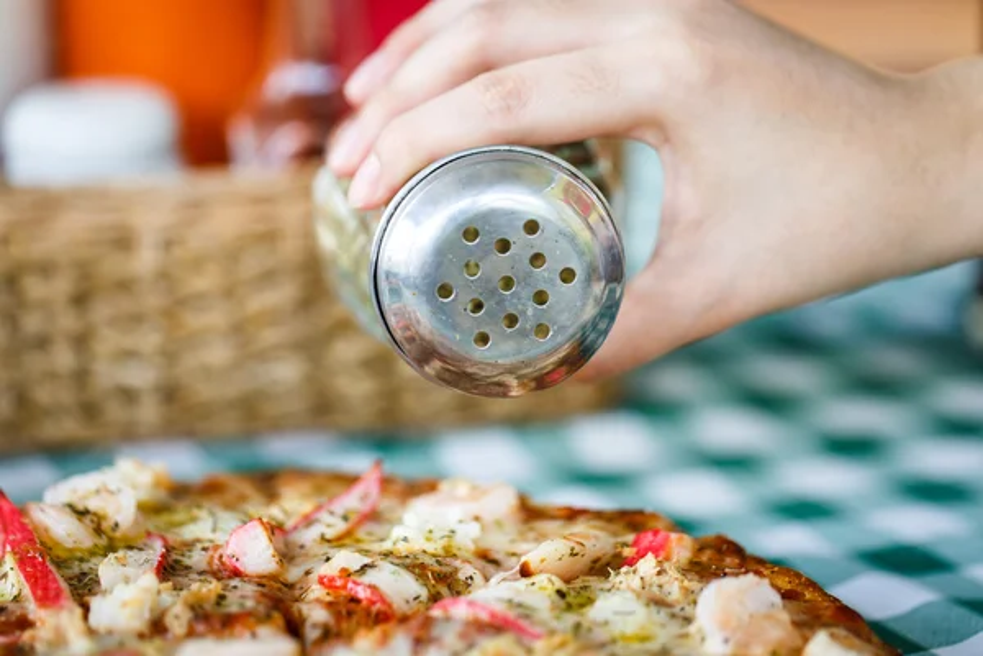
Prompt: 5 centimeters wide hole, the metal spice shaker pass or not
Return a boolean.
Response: False

